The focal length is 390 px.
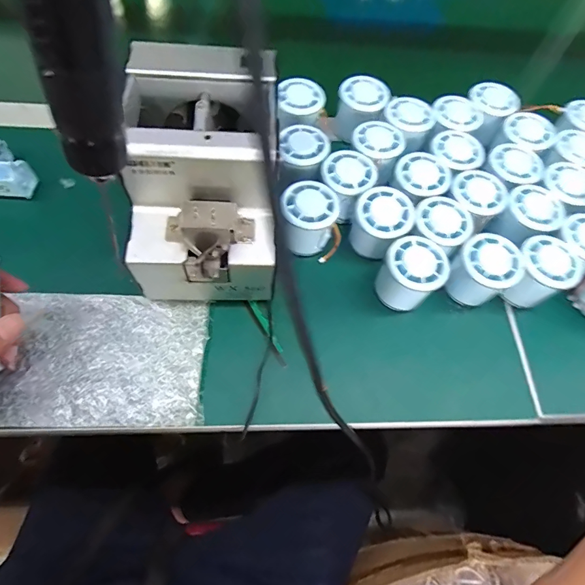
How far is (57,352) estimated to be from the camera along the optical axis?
35.5 cm

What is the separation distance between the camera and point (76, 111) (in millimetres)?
187

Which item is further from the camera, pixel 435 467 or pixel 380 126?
pixel 435 467

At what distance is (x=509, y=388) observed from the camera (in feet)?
1.38

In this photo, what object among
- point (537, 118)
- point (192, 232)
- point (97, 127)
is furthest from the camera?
point (537, 118)

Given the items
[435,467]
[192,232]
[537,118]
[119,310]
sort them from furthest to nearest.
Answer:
1. [435,467]
2. [537,118]
3. [119,310]
4. [192,232]

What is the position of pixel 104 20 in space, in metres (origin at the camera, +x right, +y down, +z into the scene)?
(-0.080, -0.115, 0.167)

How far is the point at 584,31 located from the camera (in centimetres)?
93.3

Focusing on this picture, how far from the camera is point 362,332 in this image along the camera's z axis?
16.80 inches

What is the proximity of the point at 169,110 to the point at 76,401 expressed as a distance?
26.8cm

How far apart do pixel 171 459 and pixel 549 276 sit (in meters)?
0.89

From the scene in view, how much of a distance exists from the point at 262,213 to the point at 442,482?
2.860ft

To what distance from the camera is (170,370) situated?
36.0cm

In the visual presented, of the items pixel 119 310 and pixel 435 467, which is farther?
pixel 435 467

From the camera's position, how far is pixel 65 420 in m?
0.33

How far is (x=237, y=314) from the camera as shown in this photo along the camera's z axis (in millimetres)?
387

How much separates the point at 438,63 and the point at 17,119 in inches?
30.80

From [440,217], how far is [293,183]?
0.15 m

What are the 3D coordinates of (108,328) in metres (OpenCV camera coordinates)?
(-0.174, 0.034, 0.372)

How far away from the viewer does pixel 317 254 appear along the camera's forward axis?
0.43m

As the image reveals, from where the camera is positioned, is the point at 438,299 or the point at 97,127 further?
the point at 438,299

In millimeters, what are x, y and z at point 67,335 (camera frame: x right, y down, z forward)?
(-208, 40, 363)

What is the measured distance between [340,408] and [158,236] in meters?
0.26
